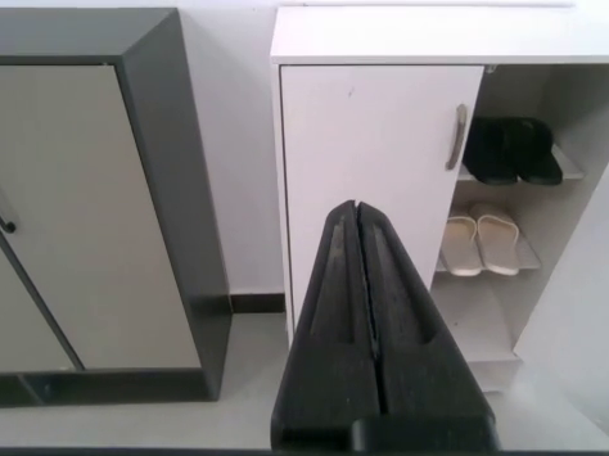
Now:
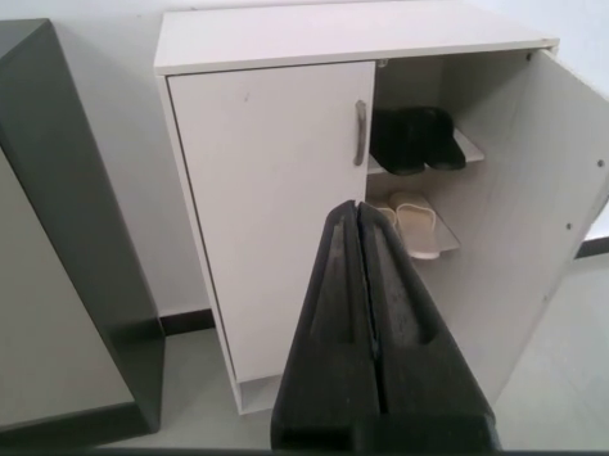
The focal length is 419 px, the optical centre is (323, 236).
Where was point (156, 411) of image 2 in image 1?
[217, 382]
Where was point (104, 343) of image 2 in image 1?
[185, 309]
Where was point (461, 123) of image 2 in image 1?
[562, 139]
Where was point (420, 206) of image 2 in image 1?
[503, 219]
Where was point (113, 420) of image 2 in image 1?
[180, 383]
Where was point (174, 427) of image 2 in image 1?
[232, 399]
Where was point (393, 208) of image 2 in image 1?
[475, 219]
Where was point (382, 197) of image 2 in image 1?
[463, 206]
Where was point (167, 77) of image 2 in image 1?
[281, 66]
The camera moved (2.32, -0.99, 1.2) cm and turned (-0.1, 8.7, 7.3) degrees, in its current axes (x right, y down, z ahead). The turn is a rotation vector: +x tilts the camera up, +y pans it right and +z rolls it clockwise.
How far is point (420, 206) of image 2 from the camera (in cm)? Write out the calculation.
Same point in image 1: (503, 219)
Lens distortion: small
Corrected for the turn = (503, 219) rotated by (0.1, -8.7, -7.3) degrees = (429, 201)
Parallax in x = 429 - 420 = 9 px, too small to triangulate
Depth by eye: about 86.3 cm
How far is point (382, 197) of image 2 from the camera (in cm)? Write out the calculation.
Same point in image 1: (463, 206)
Lens distortion: small
Corrected for the turn = (463, 206) rotated by (0.1, -8.7, -7.3) degrees = (391, 193)
Parallax in x = 391 - 382 = 9 px, too small to triangulate
Depth by eye: about 91.0 cm
